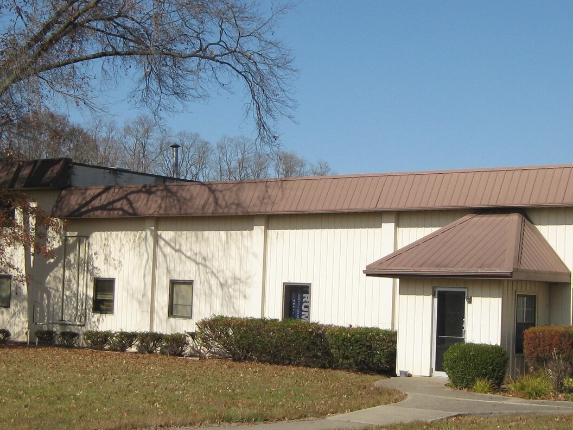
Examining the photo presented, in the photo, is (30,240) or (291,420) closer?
(291,420)

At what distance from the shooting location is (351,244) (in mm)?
24653

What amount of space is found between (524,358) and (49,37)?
51.4ft

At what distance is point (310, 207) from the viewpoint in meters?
24.9

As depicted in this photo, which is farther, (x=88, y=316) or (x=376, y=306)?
(x=88, y=316)

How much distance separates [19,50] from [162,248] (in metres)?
7.35

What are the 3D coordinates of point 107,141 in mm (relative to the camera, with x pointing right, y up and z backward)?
(-14574, 5947, -75110)

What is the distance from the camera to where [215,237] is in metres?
27.2

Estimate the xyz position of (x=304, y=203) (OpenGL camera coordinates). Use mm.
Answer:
(488, 303, -25113)

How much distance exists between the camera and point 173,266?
2802cm

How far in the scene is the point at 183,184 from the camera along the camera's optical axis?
27.7 meters

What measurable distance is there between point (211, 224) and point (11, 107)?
694cm

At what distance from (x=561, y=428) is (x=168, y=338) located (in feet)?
49.0

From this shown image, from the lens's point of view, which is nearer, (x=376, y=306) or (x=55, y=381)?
(x=55, y=381)

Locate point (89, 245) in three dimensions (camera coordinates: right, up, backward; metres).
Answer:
(-6.41, -0.99, -30.01)

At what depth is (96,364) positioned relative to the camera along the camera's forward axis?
72.9 feet

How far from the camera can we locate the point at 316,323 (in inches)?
937

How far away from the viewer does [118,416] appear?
13.6 metres

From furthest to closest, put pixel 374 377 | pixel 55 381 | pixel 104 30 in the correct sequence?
1. pixel 104 30
2. pixel 374 377
3. pixel 55 381

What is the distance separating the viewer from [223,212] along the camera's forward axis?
26408 millimetres

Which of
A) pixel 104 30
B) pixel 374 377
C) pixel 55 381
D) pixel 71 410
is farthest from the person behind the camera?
pixel 104 30

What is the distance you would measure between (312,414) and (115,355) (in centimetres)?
1185

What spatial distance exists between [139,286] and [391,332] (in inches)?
374
